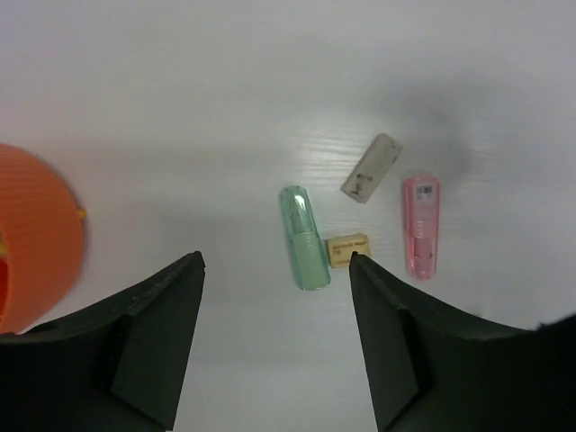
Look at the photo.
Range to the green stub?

27.9 centimetres from the camera.

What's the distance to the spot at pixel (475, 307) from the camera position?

Roughly 30.0 centimetres.

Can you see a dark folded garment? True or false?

False.

